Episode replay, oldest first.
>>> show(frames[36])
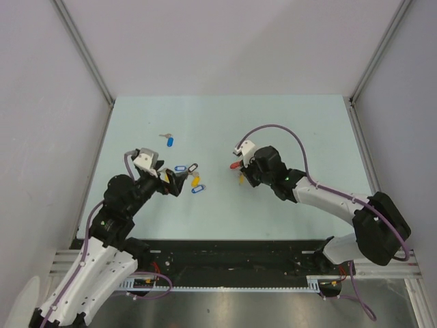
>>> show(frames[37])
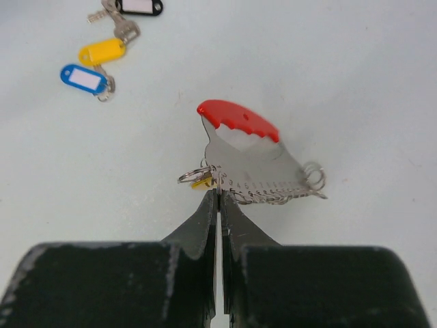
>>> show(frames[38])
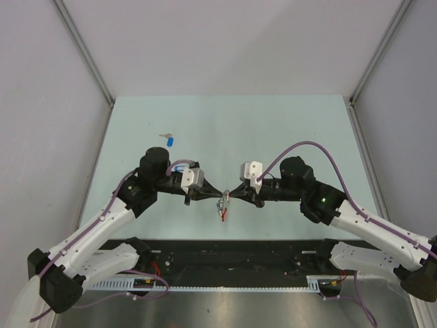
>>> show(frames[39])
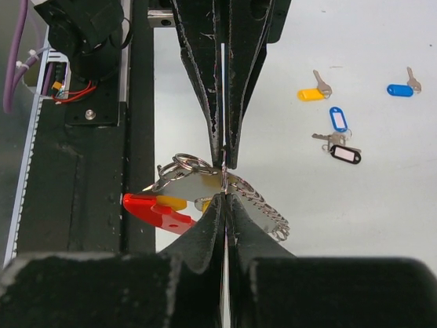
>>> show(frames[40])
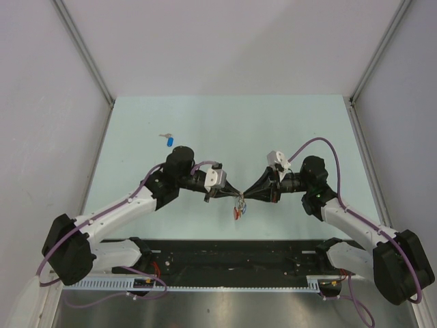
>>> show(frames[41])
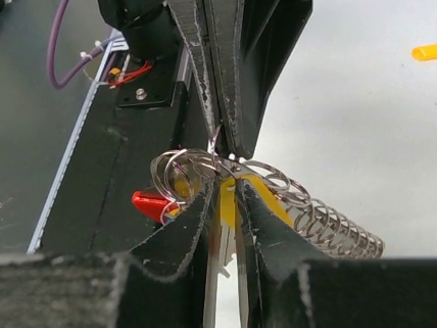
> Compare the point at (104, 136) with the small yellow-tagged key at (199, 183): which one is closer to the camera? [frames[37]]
the small yellow-tagged key at (199, 183)
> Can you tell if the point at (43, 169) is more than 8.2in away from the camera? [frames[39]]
yep
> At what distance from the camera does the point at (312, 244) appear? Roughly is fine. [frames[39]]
about 16in
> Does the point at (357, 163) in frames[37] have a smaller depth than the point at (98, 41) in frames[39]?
yep
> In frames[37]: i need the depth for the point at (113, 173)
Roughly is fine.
about 10in
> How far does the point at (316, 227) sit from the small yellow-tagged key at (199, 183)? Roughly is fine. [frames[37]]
about 6in
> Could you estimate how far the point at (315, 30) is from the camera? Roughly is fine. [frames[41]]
about 20in
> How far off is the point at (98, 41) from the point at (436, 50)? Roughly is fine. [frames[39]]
about 24in
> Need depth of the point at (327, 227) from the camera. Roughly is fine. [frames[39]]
about 16in
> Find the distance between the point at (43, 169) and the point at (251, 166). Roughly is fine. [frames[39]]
about 11in
